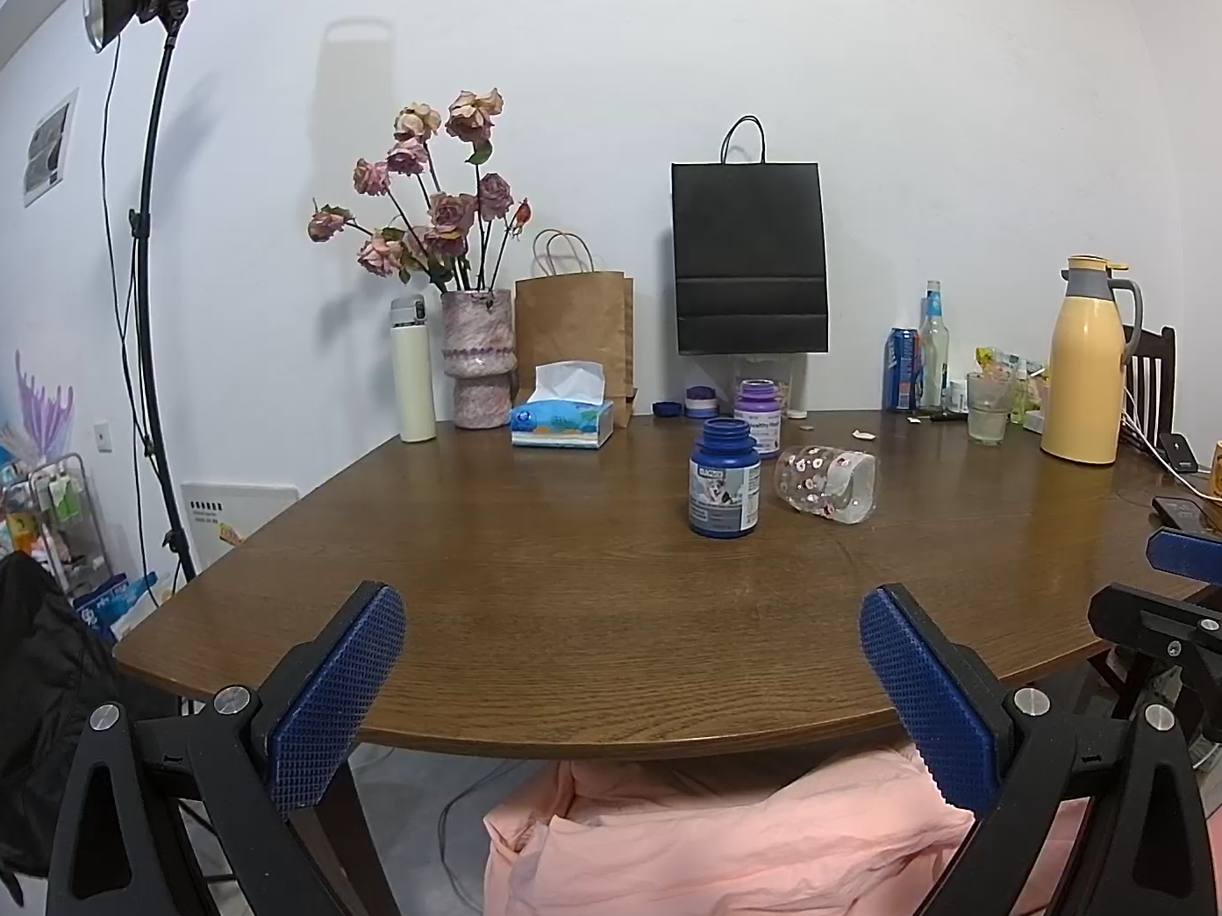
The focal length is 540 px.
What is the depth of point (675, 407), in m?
0.980
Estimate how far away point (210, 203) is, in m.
0.895
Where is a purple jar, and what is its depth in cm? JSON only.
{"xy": [758, 406], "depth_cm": 68.9}
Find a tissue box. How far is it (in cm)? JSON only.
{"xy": [539, 422], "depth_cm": 77.0}
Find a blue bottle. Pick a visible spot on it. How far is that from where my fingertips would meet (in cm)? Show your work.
Where the fingertips would meet: at (628, 569), depth ~ 13.1 cm
Blue bottle: at (724, 466), depth ~ 45.3 cm
Ahead = object depth - fingertip depth = 45.3 - 13.1 = 32.2 cm
Right of the fingertips ~ 8.0 cm
Down from the fingertips ~ -0.3 cm
Straight-line distance = sqrt(ahead**2 + right**2 + down**2) = sqrt(32.2**2 + 8.0**2 + (-0.3)**2) = 33.2 cm
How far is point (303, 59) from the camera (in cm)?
82.8
